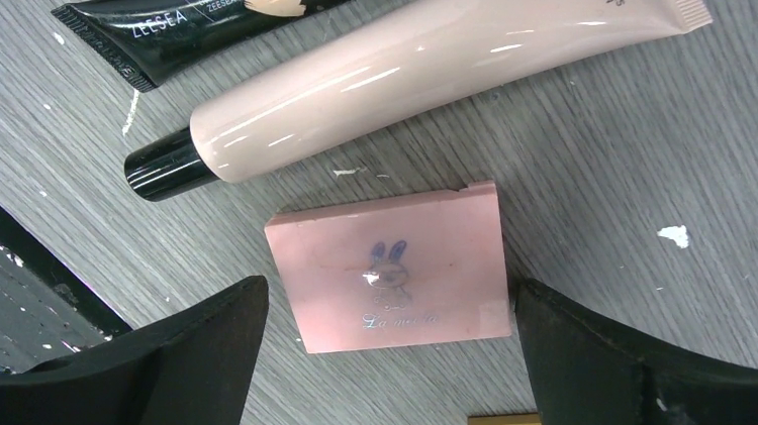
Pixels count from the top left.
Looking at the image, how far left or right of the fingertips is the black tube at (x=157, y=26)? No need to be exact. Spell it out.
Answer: Left by six centimetres
